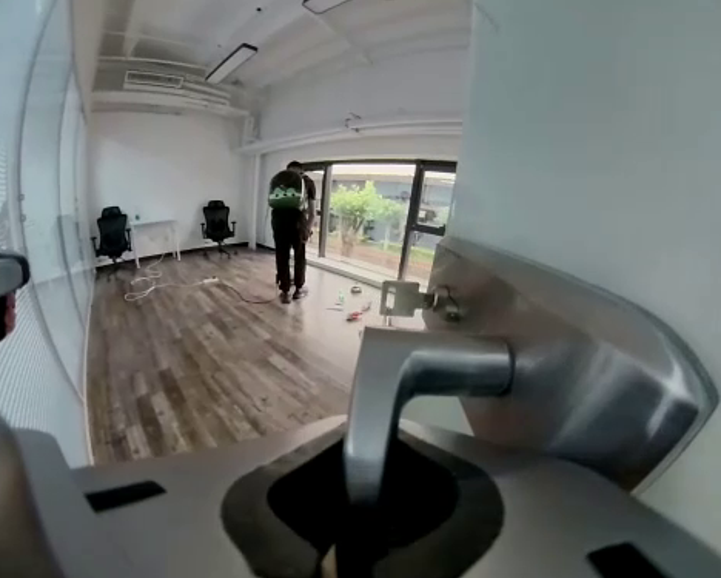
Roughly how far is the point at (x=251, y=221) from the point at (x=319, y=299) in the actual scene? Report lengths in metres.
3.25
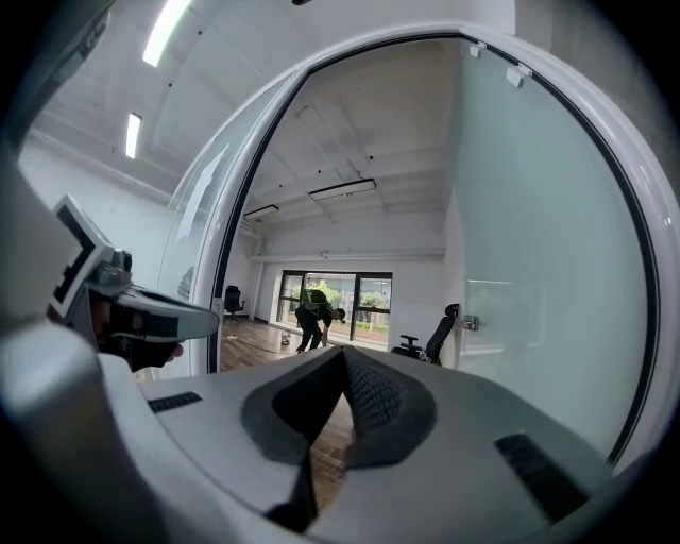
Roughly how far is the point at (x=276, y=265) from the point at (x=252, y=224) in the actual scene? Report lengths in metres.
1.76
